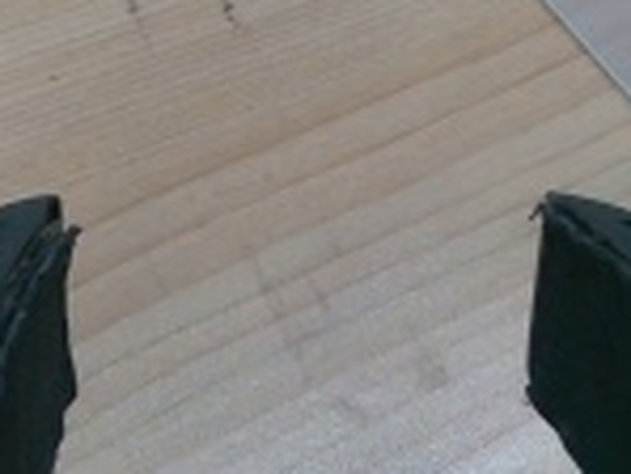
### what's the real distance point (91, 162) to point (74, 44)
About 36 mm apart.

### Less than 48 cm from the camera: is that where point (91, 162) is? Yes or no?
yes

